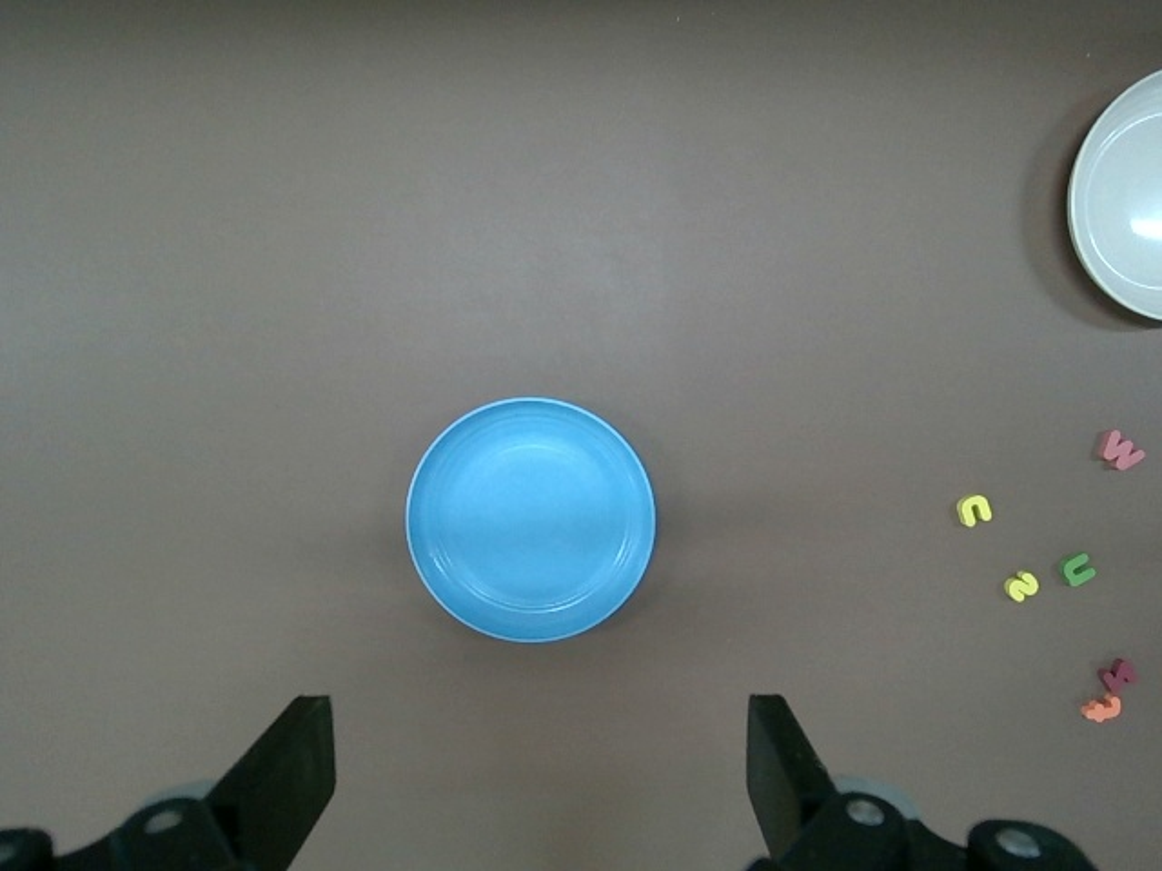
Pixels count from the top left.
the blue plate width across:
198 millimeters
depth reading for the blue plate:
577 millimeters
